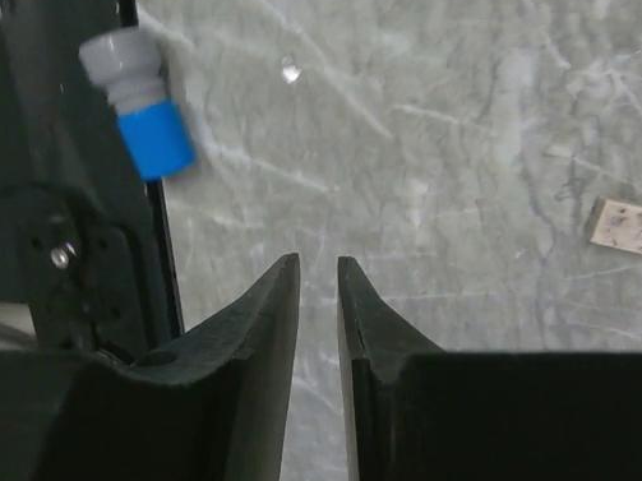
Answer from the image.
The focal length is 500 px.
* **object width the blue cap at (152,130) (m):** 0.027
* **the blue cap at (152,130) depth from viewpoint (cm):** 23.0
